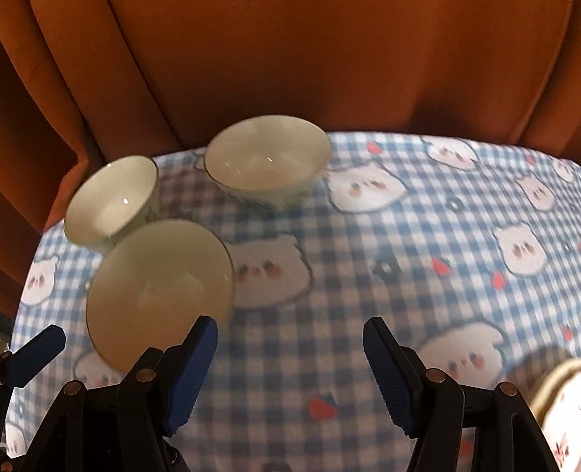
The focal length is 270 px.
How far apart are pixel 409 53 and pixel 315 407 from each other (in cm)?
40.4

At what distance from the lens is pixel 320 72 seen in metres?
0.294

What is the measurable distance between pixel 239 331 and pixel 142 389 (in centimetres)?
16.5

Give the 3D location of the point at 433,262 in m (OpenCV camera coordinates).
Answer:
(0.151, 0.026, 0.254)

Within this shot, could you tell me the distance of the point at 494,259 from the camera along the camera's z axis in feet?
0.824

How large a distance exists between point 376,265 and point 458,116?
0.305m

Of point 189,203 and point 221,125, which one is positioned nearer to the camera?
point 189,203

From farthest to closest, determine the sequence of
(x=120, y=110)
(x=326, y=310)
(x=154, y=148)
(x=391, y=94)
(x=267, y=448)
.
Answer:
(x=154, y=148)
(x=391, y=94)
(x=120, y=110)
(x=326, y=310)
(x=267, y=448)

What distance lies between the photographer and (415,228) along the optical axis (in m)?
0.280

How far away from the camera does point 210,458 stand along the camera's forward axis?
0.157 meters

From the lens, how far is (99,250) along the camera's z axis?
216mm

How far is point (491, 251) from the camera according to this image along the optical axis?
25.7cm

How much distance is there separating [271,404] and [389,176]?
0.965 feet

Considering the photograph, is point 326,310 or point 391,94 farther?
point 391,94

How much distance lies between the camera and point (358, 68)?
11.41 inches

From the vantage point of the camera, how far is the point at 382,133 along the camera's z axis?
0.365 m

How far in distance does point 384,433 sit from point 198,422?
156 millimetres

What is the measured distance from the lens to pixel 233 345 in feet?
0.713

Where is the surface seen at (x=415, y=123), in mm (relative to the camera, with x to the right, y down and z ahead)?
(196, -180, 365)

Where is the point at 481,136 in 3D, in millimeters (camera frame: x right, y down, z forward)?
(337, -183, 367)

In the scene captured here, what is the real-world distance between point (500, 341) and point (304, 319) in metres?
0.208

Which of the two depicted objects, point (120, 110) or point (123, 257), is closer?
point (123, 257)

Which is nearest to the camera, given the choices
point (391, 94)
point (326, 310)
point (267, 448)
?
point (267, 448)
